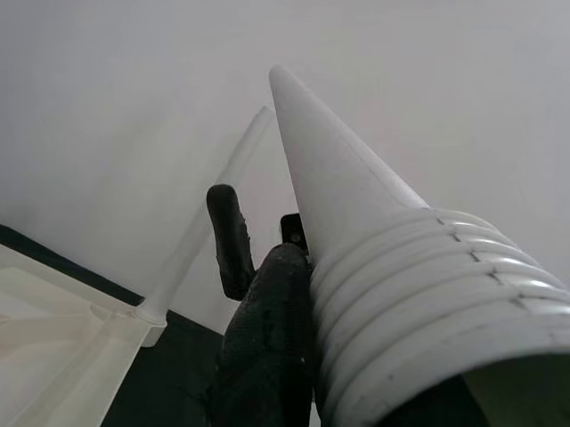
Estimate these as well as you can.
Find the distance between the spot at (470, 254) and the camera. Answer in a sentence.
From where the picture was taken, the spot at (470, 254) is about 7.6 cm away.
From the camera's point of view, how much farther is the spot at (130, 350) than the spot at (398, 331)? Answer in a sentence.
The difference in camera distance, the spot at (130, 350) minus the spot at (398, 331), is 34.4 cm.
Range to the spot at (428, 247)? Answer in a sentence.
Along the camera's viewing axis, the spot at (428, 247) is 7.7 cm out.
